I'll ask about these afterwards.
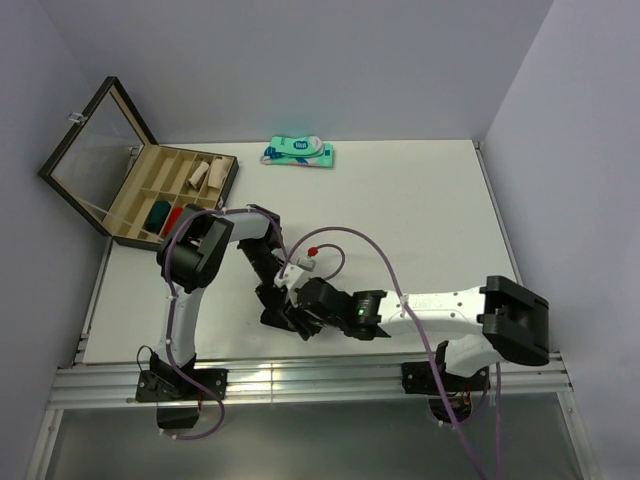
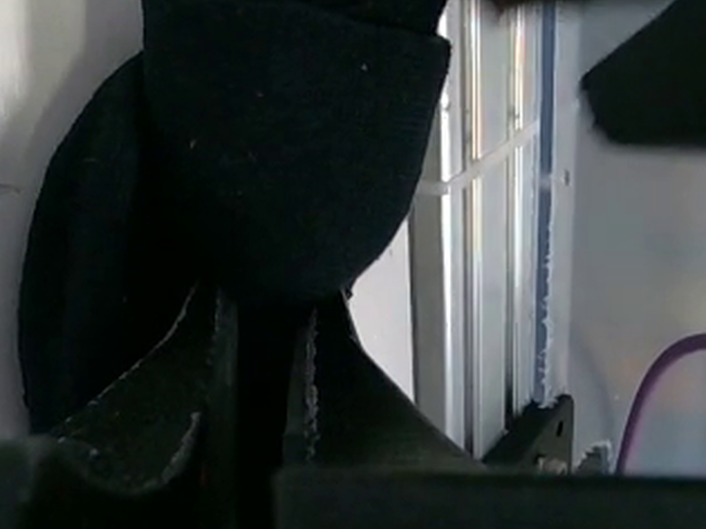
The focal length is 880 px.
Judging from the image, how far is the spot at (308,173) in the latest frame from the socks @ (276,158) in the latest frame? The vector from the spot at (308,173) in the latest frame to the socks @ (276,158) in the latest frame has a length of 0.2 inches.
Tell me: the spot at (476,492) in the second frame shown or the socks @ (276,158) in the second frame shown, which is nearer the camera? Checking the spot at (476,492) in the second frame shown against the socks @ (276,158) in the second frame shown, the one with less depth is the spot at (476,492) in the second frame shown.
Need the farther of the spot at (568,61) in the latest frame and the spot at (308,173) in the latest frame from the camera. Seen from the camera, of the spot at (568,61) in the latest frame and the spot at (308,173) in the latest frame the further one is the spot at (568,61) in the latest frame.
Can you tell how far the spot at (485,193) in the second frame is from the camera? The distance between the lens and the spot at (485,193) in the second frame is 10.3 inches.
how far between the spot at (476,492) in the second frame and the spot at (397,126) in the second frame A straight line from the spot at (476,492) in the second frame to the spot at (397,126) in the second frame would be 4.0 inches long.
